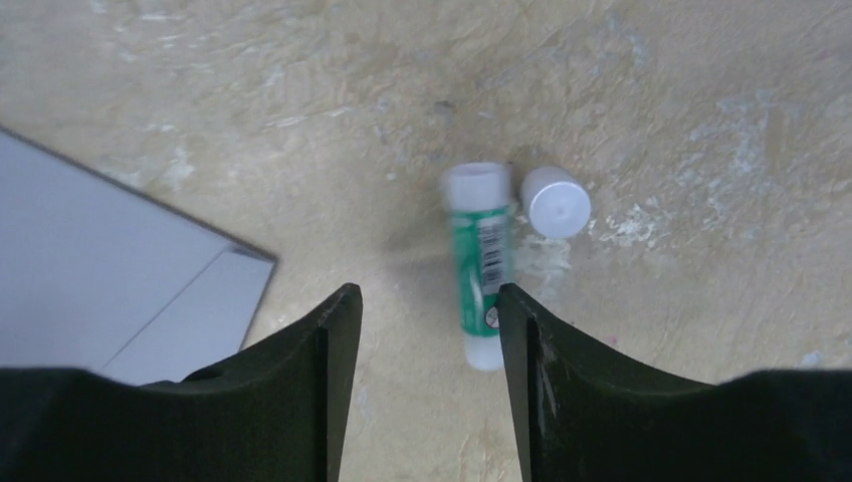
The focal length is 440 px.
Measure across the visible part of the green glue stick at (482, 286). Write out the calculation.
True size ≈ 7.8 cm
Edges: (475, 163), (488, 370)
Apparent size = sqrt((488 - 475)^2 + (370 - 163)^2) = 207 px
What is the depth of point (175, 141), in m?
0.154
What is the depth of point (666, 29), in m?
0.134
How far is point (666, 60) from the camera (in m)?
0.138
